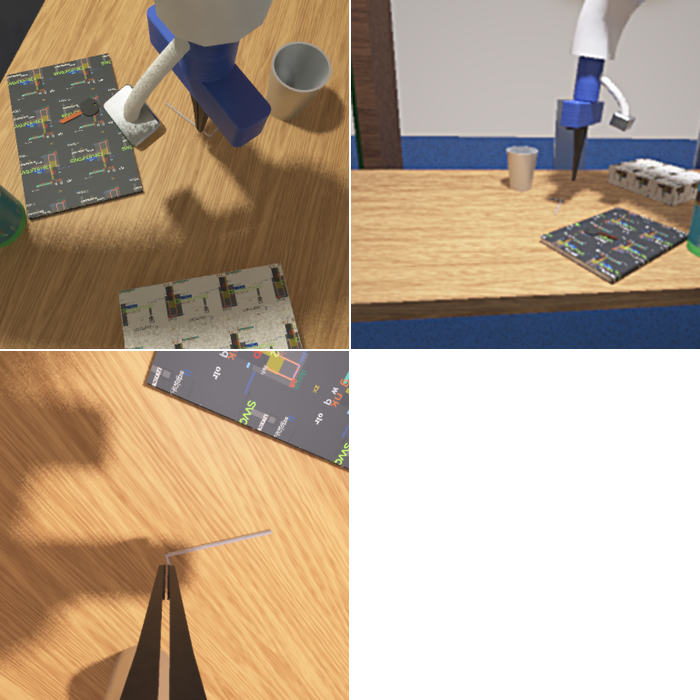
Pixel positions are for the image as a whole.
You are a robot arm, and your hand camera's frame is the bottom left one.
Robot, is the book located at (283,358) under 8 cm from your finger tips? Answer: No
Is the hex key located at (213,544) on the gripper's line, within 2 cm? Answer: No
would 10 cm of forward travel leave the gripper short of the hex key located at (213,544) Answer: No
